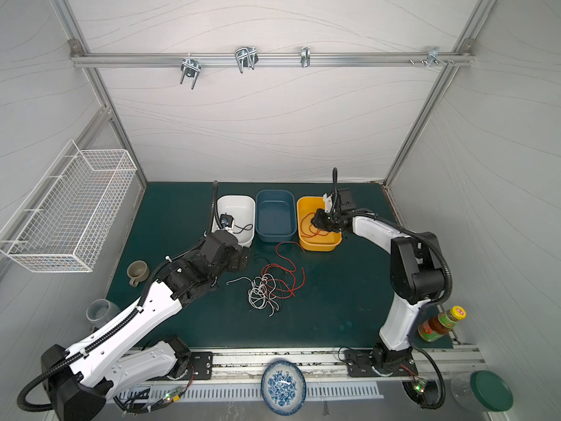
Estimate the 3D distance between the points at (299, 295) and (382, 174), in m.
0.740
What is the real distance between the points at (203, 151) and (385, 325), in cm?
91.6
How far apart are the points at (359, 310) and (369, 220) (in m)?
0.368
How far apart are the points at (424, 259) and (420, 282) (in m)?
0.074
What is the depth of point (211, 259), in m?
0.539
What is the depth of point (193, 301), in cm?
49.4
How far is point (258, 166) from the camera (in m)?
1.172
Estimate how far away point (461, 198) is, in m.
0.839
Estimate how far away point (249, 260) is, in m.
0.678
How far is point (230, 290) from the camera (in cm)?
89.2
